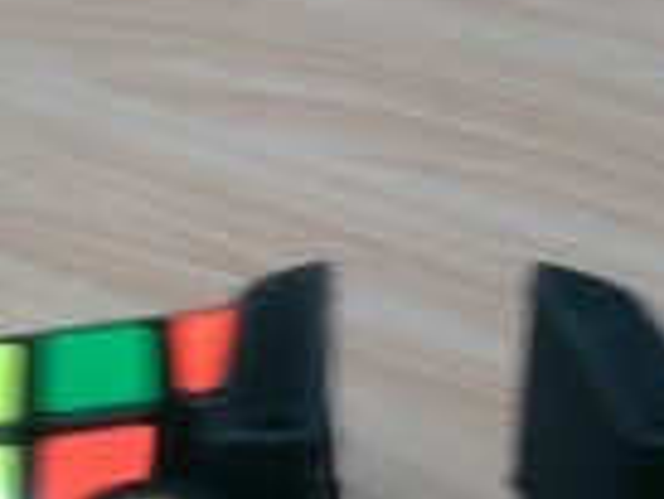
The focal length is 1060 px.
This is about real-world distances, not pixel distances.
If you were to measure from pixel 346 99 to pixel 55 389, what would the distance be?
17.0cm

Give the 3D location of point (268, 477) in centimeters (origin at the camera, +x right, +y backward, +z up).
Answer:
(-0.5, -7.4, -1.6)

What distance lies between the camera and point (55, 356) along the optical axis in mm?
138

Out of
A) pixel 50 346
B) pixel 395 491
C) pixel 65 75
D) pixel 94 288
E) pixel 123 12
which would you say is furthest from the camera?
pixel 123 12

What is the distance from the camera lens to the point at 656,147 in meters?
0.27

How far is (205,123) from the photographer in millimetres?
283

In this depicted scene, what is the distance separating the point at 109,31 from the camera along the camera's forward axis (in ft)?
1.05

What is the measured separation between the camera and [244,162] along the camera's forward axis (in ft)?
0.89

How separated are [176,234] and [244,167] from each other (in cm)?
2.9

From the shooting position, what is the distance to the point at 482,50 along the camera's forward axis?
307 mm

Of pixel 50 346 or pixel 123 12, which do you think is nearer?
pixel 50 346

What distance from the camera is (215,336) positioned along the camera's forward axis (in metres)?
0.14

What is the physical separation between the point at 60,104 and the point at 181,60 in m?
0.04

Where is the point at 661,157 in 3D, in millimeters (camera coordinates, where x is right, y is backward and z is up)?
(83, -268, 23)

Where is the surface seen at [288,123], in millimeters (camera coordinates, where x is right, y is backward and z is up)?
(-12, -282, 33)

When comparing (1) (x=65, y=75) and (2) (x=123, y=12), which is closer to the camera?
(1) (x=65, y=75)

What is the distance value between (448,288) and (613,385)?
0.15 metres

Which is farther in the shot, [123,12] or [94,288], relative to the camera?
[123,12]

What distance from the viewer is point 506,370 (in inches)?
8.51

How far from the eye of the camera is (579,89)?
11.45 inches

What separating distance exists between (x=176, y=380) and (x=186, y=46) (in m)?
0.20

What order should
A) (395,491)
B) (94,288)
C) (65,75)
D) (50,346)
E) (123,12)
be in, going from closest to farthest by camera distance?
(50,346) < (395,491) < (94,288) < (65,75) < (123,12)

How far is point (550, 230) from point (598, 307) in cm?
15.8
